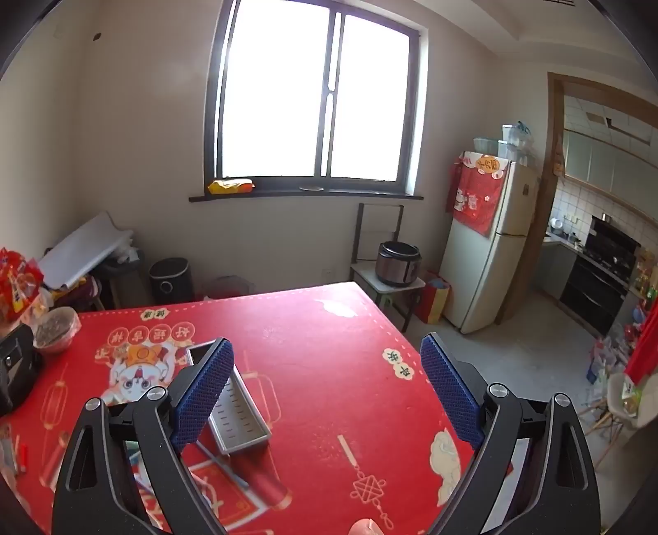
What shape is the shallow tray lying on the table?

Rectangular

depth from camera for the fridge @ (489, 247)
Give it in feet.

4.8 feet

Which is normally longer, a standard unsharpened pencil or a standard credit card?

A standard unsharpened pencil is normally longer than a credit card.

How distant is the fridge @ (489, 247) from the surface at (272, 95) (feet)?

5.5 feet

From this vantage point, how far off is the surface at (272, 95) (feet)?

3.9 feet

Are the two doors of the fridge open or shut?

Shut

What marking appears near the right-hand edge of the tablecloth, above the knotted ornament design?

There are pale scalloped badges with dark Chinese characters on them.

